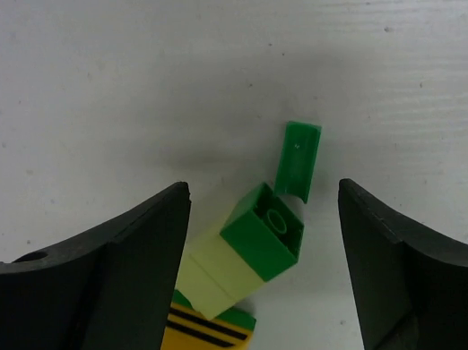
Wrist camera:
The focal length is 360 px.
> How far is the pale lime brick at (216, 269) from the end of the gripper fingers, in cm?
4.6
> Quick one: fingertip distance to the dark green brick at (265, 231), in cm?
1.9
> I need to center on the orange brick at (203, 335). Shift left or right?
left
